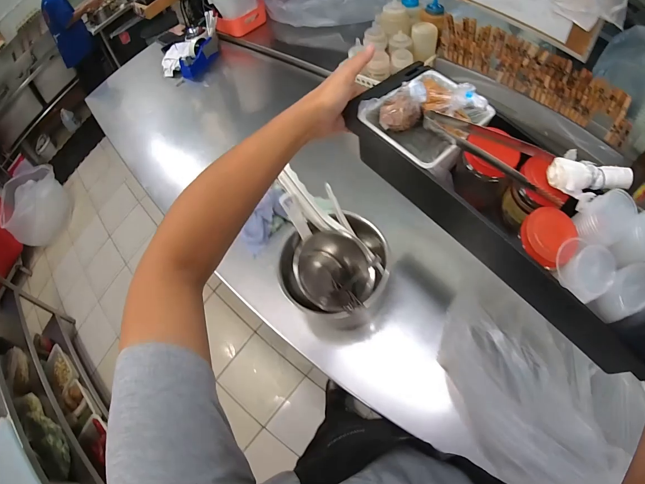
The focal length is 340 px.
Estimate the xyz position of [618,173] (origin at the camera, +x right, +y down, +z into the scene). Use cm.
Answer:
(33.4, -7.6, 27.6)

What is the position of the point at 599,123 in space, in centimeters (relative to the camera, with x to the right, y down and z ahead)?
(55.2, -24.1, 49.2)

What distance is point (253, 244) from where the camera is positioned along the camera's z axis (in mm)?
696

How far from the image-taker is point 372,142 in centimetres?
41.6

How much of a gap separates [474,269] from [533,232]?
23.4cm

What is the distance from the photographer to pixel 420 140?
0.360 metres

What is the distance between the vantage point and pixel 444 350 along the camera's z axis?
52.0 centimetres

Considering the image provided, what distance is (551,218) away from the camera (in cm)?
29.2

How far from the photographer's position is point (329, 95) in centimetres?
34.0

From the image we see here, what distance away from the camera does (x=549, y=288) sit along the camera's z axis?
0.319 m

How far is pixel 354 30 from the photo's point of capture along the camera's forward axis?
1.123 metres

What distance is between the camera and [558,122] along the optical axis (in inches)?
22.97

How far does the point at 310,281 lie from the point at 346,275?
2.44 inches

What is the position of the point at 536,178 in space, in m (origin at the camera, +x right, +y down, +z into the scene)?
(0.227, -0.068, 0.309)

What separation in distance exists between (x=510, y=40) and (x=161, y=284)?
711mm

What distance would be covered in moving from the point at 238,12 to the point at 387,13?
26.62 inches
